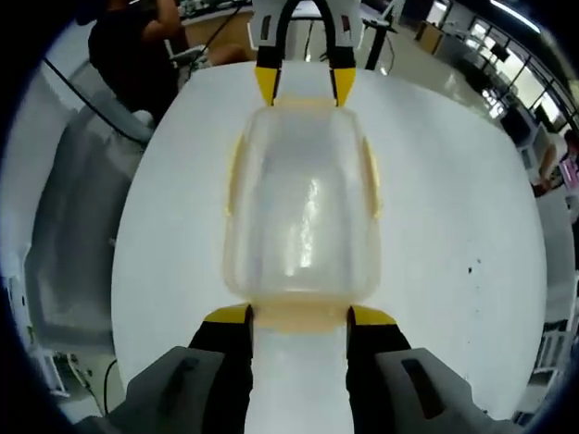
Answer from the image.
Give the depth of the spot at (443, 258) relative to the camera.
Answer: 8.6 inches.
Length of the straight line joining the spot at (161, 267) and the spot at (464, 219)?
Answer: 18.9 inches.
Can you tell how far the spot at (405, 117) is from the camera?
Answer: 12.4 inches.
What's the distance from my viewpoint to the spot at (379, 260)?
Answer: 8.6 inches.
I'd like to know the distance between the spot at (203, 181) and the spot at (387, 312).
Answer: 11.9 inches.
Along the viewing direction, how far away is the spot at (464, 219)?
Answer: 9.4 inches.
